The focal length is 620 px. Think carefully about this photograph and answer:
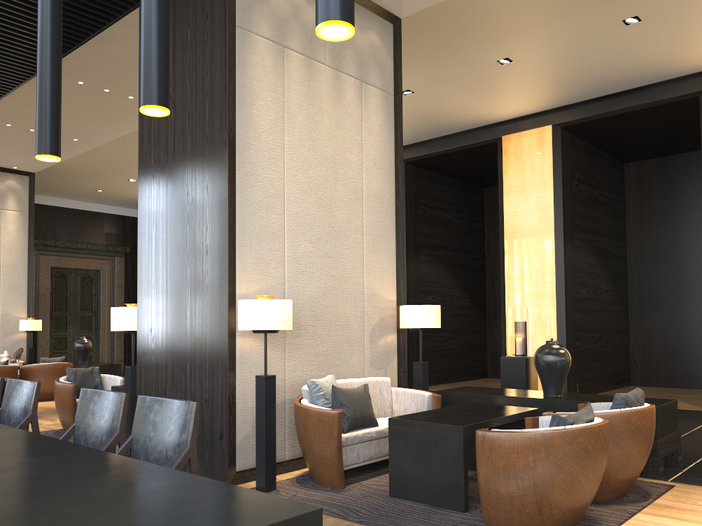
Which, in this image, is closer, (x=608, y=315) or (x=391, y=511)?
(x=391, y=511)

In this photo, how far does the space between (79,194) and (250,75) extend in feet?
38.7

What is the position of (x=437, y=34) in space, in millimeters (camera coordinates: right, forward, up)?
(965, 7098, 2554)

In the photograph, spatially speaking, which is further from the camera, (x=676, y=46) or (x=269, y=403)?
(x=676, y=46)

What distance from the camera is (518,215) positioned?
9810 millimetres

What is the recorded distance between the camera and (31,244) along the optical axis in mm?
12039

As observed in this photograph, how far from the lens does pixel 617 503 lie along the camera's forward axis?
3.81m

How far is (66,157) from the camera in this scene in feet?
36.6

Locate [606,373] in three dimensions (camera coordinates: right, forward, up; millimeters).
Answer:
(4309, 10342, -1870)

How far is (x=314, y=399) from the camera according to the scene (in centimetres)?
453

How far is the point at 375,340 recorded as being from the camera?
567 centimetres

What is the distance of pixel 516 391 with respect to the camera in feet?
18.5

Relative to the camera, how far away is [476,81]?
8.43m

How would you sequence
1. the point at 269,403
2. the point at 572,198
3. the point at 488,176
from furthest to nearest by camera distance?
the point at 488,176 > the point at 572,198 > the point at 269,403

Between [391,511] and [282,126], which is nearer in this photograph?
[391,511]

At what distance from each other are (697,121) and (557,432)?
795cm

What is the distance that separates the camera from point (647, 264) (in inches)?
442

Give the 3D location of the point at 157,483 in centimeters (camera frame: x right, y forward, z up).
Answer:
(-53, 168, -61)

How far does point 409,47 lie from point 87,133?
17.7ft

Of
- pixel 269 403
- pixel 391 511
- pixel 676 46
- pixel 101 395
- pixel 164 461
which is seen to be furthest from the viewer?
pixel 676 46

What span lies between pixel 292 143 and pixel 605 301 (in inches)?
293

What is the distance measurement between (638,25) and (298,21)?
157 inches

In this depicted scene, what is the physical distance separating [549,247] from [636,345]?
3.33m
